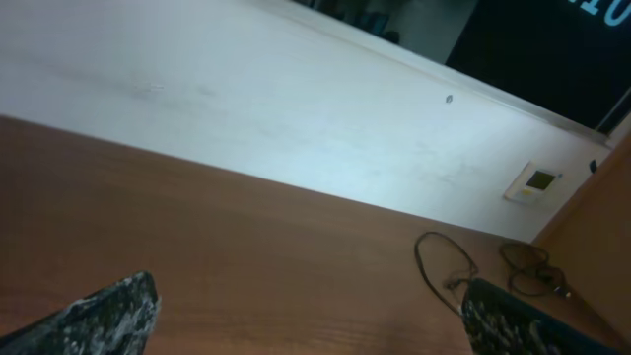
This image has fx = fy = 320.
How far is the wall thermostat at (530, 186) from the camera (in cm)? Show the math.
Real size: about 11.5 cm
Opposite edges: (519, 201), (545, 169)
Size in the image = sqrt((545 - 519)^2 + (201 - 169)^2) = 41 px
Depth = focal length * real size / size in the image = 320 * 11.5 / 41 = 89.8 cm
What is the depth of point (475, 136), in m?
0.817
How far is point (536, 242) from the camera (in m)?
1.075
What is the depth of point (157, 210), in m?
0.555
